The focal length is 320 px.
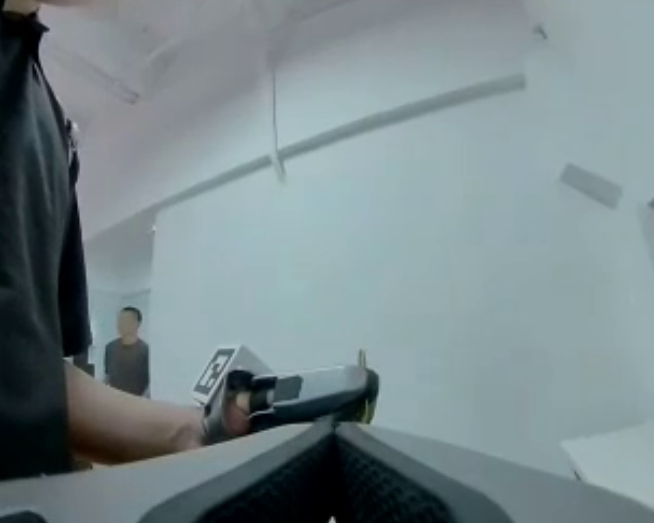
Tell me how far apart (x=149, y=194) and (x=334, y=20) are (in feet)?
5.706

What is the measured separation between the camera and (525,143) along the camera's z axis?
1163 millimetres

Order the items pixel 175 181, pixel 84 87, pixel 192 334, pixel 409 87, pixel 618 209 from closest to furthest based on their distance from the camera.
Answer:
pixel 618 209, pixel 409 87, pixel 192 334, pixel 175 181, pixel 84 87

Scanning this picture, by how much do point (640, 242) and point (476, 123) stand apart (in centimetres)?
80.6

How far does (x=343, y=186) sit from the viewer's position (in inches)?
59.00

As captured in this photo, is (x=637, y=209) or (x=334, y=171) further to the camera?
(x=334, y=171)

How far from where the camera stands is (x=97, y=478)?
61 millimetres

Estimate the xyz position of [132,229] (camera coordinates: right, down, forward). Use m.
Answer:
(-1.564, -0.265, 2.416)

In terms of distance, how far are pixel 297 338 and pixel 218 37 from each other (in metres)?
2.506

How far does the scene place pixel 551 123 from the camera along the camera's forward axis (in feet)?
3.326

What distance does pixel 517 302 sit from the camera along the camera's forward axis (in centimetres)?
104.1

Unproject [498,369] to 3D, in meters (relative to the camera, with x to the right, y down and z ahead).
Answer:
(0.593, 0.374, 1.014)

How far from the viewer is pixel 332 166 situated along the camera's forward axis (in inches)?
61.28

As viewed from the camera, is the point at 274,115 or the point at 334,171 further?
the point at 274,115

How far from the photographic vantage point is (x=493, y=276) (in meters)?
1.101

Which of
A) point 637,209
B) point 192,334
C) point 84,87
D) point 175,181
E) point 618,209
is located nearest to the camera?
point 637,209

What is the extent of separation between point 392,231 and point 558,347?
768 millimetres

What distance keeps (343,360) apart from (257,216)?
2.884ft

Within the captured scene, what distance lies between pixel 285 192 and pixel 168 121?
1.475 m

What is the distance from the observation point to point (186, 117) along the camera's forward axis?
7.405 feet

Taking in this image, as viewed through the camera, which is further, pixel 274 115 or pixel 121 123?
pixel 121 123

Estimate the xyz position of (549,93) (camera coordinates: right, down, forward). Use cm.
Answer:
(85.9, -66.3, 103.6)

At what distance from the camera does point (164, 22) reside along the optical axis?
7.131 ft
